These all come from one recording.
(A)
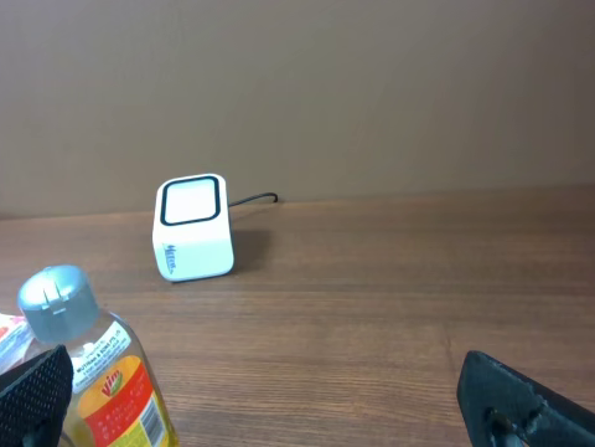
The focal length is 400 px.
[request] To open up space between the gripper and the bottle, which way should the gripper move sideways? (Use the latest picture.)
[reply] right
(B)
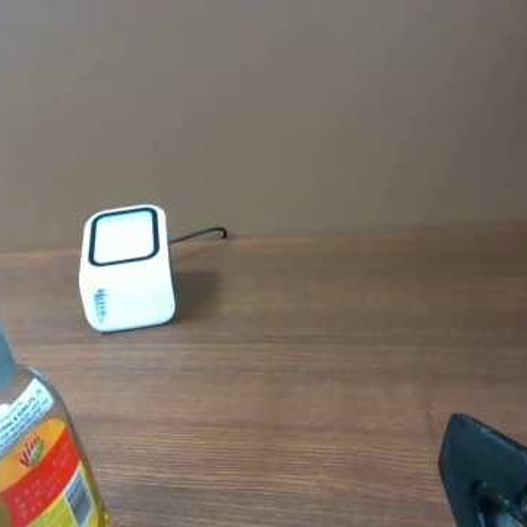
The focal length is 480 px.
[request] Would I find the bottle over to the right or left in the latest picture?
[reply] left
